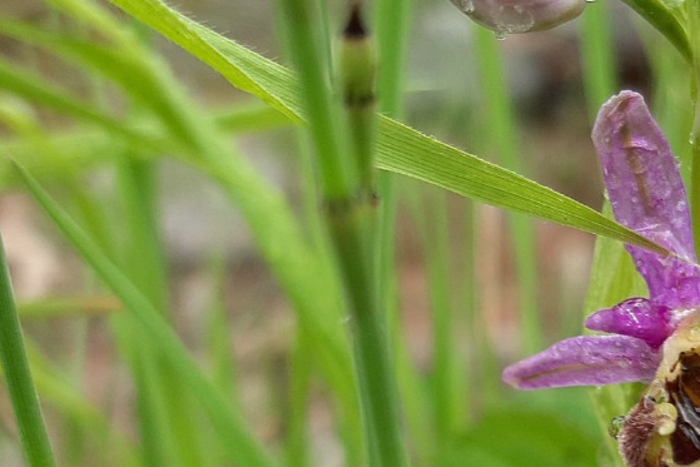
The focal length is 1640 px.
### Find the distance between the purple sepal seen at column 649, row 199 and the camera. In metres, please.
0.098 metres

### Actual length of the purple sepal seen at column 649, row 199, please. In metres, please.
0.013 metres

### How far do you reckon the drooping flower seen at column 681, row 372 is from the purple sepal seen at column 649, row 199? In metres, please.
0.011 metres

